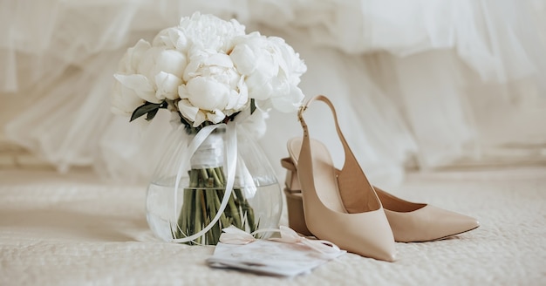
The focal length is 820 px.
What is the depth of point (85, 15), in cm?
141.8
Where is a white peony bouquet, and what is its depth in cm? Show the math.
Position in the image: (209, 98)
Endpoints: (208, 15), (211, 243)
Span in the image = √((211 - 208)² + (243 - 15)²) = 228 px
Real span ≈ 27.4 cm
Depth = focal length · real span / span in the image = 820 · 27.4 / 228 = 98.5 cm
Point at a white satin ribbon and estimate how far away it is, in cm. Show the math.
Position in the image: (284, 238)
Endpoints: (222, 233), (342, 250)
Span in the image = √((342 - 222)² + (250 - 233)²) = 121 px
Real span ≈ 14.3 cm
Depth = focal length · real span / span in the image = 820 · 14.3 / 121 = 96.9 cm
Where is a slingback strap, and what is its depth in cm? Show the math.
Position in the image: (350, 165)
Endpoints: (307, 100), (363, 203)
Span in the image = √((363 - 307)² + (203 - 100)²) = 117 px
Real span ≈ 15.6 cm
Depth = focal length · real span / span in the image = 820 · 15.6 / 117 = 109.3 cm
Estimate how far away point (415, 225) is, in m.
1.009
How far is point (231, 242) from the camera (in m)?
0.964
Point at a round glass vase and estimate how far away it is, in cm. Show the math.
Position in the image: (210, 189)
Endpoints: (147, 196), (276, 182)
Span in the image = √((276 - 147)² + (196 - 182)²) = 130 px
Real span ≈ 16.2 cm
Depth = focal length · real span / span in the image = 820 · 16.2 / 130 = 102.2 cm
